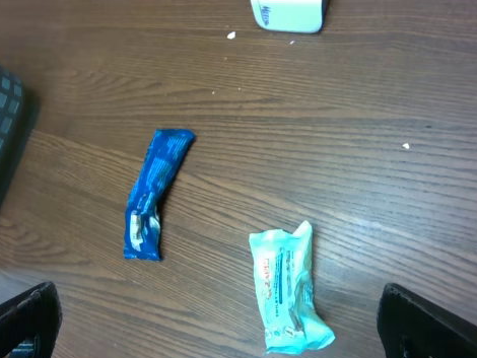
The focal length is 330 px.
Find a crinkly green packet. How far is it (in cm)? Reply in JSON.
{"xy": [297, 332], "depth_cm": 30.5}
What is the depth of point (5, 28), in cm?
70.4
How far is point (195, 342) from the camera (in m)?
0.387
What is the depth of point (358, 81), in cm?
38.4
